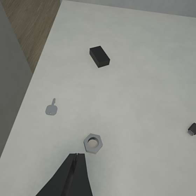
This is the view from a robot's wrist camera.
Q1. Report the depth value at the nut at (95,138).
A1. Looks like 32.9 centimetres.

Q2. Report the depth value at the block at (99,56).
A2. Looks like 45.7 centimetres.

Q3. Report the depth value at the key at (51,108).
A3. Looks like 36.9 centimetres.

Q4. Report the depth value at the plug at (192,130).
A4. Looks like 36.9 centimetres.

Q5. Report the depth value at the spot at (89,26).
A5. Looks like 57.6 centimetres.

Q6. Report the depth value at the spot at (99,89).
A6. Looks like 41.9 centimetres.

